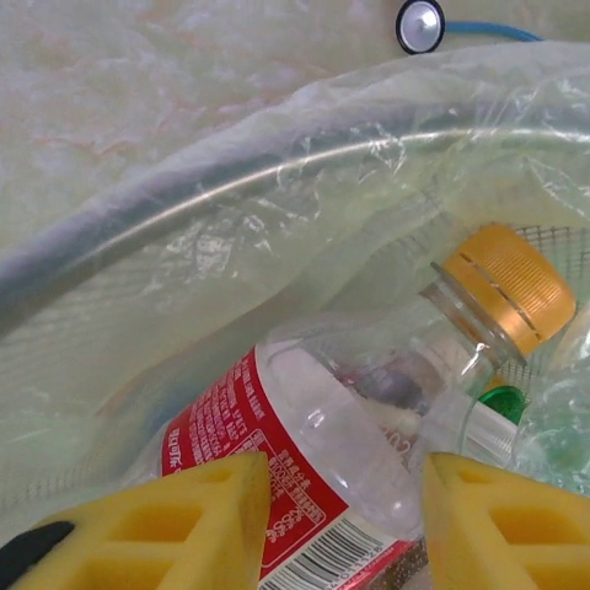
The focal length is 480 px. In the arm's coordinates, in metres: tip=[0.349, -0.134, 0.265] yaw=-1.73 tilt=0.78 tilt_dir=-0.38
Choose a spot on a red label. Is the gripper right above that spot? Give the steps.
Red label: pixel (231, 420)
Where the gripper would land: (344, 445)
Gap right in the image ≈ -0.022 m
Gap up in the image ≈ 0.005 m
Image right, in the arm's axes = (cos(yaw), sin(yaw)) = (cos(-1.73), sin(-1.73)) = (-0.159, -0.987)
Image up, in the arm's axes = (-sin(yaw), cos(yaw)) = (0.987, -0.159)
Move = gap right * image right + gap up * image up = -0.022 * (-0.159, -0.987) + 0.005 * (0.987, -0.159) = (0.008, 0.021) m
New position = tip + move = (0.349, -0.134) + (0.008, 0.021) = (0.357, -0.113) m
Length of the move = sqrt(0.008^2 + 0.021^2) = 0.022 m
Lined up (within 0.02 m)? 0.022 >= 0.02, so no
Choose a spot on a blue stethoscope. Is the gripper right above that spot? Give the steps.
Blue stethoscope: pixel (422, 25)
Where the gripper would land: (344, 445)
Gap right in the image ≈ 0.109 m
Gap up in the image ≈ 0.323 m
Image right, in the arm's axes = (cos(yaw), sin(yaw)) = (cos(-1.73), sin(-1.73)) = (-0.159, -0.987)
Image up, in the arm's axes = (-sin(yaw), cos(yaw)) = (0.987, -0.159)
Move = gap right * image right + gap up * image up = 0.109 * (-0.159, -0.987) + 0.323 * (0.987, -0.159) = (0.301, -0.159) m
New position = tip + move = (0.349, -0.134) + (0.301, -0.159) = (0.650, -0.293) m
Length of the move = sqrt(0.301^2 + (-0.159)^2) = 0.340 m
Lined up (within 0.02 m)? 0.340 >= 0.02, so no
